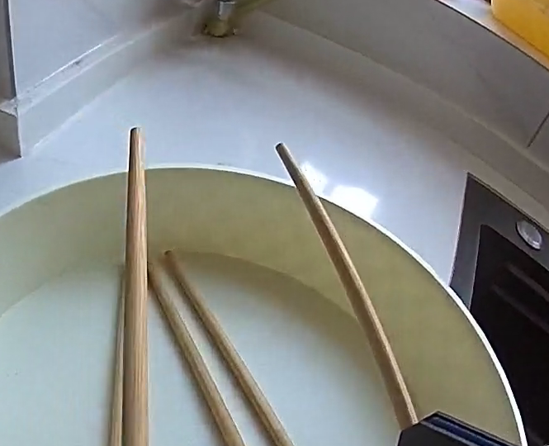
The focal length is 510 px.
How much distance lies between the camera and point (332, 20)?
53.2cm

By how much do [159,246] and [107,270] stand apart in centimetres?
3.2

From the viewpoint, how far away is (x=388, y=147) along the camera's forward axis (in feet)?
1.617

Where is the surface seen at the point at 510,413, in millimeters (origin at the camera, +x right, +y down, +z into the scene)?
(120, 81, 216)

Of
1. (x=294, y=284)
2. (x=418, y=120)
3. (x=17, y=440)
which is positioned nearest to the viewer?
(x=17, y=440)

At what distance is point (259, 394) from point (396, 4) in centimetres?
43.6

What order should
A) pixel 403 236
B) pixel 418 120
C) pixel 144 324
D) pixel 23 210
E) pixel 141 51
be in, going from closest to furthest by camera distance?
pixel 144 324 → pixel 23 210 → pixel 403 236 → pixel 141 51 → pixel 418 120

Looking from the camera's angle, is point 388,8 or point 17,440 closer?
point 17,440

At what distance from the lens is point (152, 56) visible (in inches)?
18.94

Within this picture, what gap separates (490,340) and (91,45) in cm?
49.1

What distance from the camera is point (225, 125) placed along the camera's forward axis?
43.6 centimetres

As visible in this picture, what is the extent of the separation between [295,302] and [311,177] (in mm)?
154

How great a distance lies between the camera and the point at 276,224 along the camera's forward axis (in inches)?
11.07

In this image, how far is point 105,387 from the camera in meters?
0.218

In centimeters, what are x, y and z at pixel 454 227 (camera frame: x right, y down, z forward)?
(16.4, -0.3, 43.9)

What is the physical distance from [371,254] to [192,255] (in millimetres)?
100

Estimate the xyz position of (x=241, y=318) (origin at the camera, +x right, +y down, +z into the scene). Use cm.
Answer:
(-1.8, 5.1, 26.9)

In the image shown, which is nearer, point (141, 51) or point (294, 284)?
point (294, 284)

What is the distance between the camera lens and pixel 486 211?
481mm

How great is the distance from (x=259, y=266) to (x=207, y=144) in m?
0.150

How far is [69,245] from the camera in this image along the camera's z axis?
0.243 meters

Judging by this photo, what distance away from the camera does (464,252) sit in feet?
1.387

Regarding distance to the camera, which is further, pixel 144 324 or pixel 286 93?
pixel 286 93
